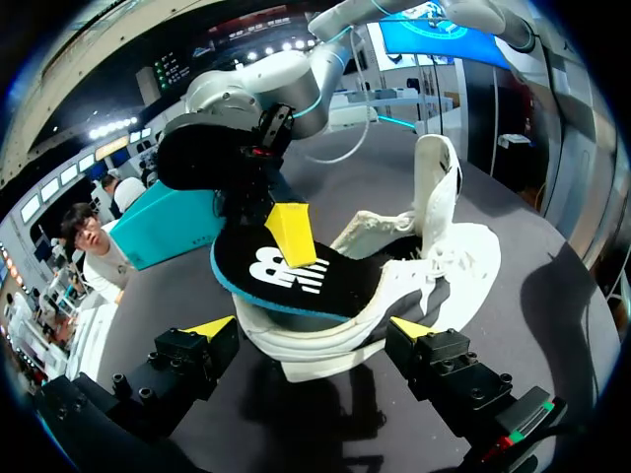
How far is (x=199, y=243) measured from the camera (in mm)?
403

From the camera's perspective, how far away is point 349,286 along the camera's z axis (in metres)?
0.133

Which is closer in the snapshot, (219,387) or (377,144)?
(219,387)

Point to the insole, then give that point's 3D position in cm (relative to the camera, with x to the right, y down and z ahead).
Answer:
[281, 277], at (-1.8, 2.0, 11.5)

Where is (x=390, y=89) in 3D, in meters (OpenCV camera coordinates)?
(0.824, -1.625, 1.675)

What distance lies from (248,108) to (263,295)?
0.211 meters

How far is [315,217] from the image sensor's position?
0.384 m

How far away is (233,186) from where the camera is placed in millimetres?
168

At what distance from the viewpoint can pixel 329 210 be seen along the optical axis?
39.0cm

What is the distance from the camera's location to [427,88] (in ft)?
7.858

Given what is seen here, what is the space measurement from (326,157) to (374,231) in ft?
1.722

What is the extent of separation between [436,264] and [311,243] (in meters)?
0.095

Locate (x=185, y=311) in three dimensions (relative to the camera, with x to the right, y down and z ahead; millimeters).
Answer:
(-207, 114, 279)

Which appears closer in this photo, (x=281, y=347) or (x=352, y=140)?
(x=281, y=347)

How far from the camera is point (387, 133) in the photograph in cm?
71.3

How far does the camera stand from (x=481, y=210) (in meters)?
0.281

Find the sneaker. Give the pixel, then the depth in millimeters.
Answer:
[430,270], 135 millimeters

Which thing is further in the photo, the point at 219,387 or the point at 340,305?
the point at 219,387

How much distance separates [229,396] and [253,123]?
0.284 m
